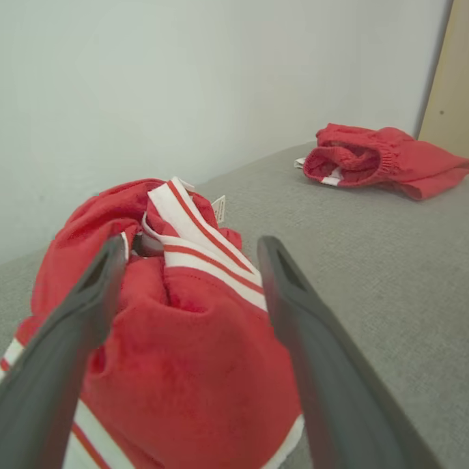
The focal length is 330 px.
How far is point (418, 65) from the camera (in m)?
0.98
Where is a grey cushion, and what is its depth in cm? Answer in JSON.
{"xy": [467, 278], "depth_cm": 26.4}
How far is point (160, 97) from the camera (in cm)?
53.7
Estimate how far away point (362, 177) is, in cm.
38.3
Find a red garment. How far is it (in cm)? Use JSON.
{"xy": [360, 157], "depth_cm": 38.4}
